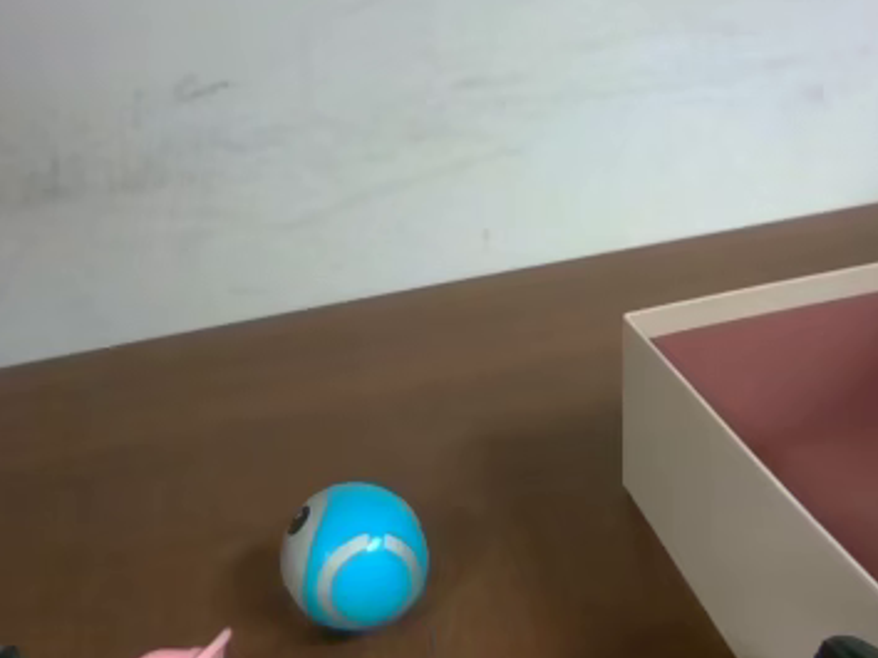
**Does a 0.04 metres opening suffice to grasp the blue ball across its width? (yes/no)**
no

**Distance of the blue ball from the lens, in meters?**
0.303

